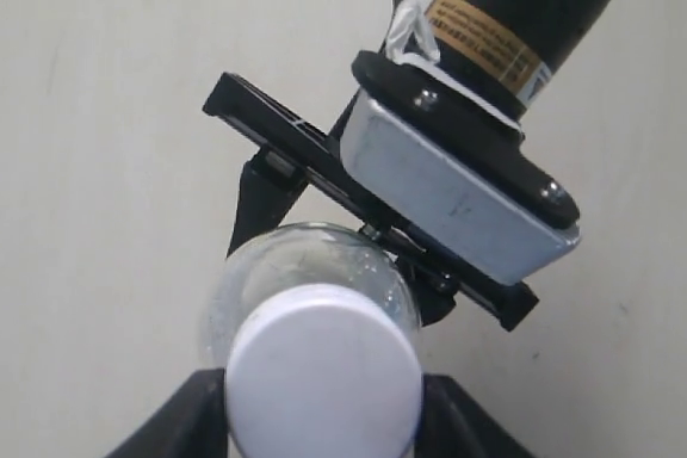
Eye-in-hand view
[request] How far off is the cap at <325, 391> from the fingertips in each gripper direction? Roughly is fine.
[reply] 0 cm to the left, 1 cm up and 1 cm back
